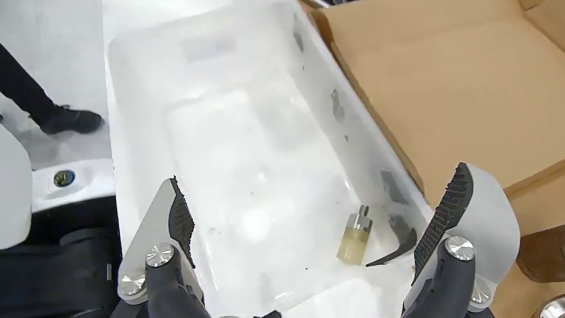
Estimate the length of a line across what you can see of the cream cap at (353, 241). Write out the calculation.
Real size ≈ 5.9 cm
Endpoints: (347, 263), (365, 206)
Size in the image = √((365 - 347)² + (263 - 206)²) = 60 px
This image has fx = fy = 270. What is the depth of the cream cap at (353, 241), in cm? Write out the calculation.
Depth = focal length × real size / size in the image = 270 × 5.9 / 60 = 26.6 cm
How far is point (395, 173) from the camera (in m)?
0.217
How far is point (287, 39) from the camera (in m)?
0.344
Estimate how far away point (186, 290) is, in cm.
7.3
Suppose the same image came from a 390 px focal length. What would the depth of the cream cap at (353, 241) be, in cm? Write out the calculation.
Depth = focal length × real size / size in the image = 390 × 5.9 / 60 = 38.4 cm
